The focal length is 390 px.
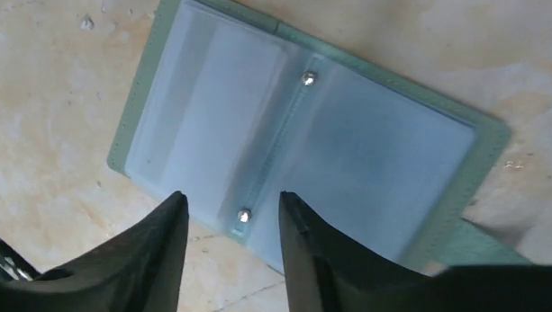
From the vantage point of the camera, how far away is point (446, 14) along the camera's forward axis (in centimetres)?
15.1

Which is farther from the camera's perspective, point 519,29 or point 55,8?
point 55,8

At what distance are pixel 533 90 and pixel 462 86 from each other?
0.92 inches

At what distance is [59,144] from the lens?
0.727ft

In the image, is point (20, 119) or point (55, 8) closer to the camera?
point (55, 8)

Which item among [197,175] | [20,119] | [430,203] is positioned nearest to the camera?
[430,203]

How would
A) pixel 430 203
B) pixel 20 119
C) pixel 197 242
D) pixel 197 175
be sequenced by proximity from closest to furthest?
1. pixel 430 203
2. pixel 197 175
3. pixel 197 242
4. pixel 20 119

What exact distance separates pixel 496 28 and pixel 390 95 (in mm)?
44

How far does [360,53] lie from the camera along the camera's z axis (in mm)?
163

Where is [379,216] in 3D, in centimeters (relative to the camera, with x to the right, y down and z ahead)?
(4.4, 2.6, 17.1)

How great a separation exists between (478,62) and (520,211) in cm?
6.0

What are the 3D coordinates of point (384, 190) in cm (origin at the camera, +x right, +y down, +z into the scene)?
(4.5, 1.4, 16.8)

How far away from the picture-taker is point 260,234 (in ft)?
0.615

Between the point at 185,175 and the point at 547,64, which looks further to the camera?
the point at 185,175

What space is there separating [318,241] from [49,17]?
0.201m

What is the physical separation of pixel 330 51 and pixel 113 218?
0.501ft

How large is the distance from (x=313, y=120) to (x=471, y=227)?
0.077m

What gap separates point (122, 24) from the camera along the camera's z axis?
193 mm

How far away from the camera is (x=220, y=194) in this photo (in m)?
0.186

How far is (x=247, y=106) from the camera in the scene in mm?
174

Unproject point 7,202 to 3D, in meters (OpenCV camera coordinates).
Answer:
(-0.179, 0.031, 0.245)

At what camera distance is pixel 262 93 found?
172 mm

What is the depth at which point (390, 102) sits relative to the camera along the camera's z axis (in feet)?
0.523
